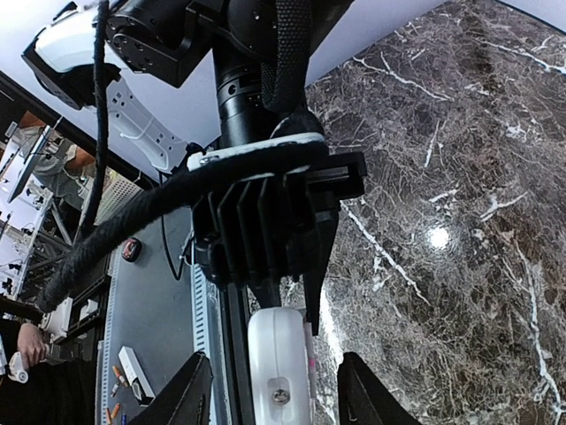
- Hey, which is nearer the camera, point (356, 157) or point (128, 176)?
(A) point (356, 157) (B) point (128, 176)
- (A) point (356, 157)
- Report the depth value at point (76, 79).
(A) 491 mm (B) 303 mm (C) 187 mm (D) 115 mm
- (B) 303 mm
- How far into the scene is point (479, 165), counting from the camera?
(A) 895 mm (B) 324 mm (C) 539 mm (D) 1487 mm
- (B) 324 mm
